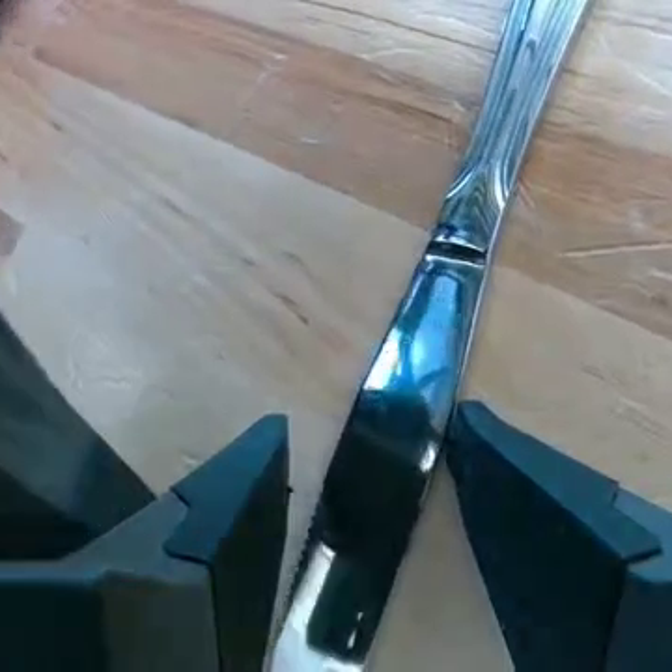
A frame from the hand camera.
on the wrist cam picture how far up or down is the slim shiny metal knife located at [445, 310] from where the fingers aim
0.023 m up in the tool frame.
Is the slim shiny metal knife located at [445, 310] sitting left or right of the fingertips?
Right, as far as I can tell.
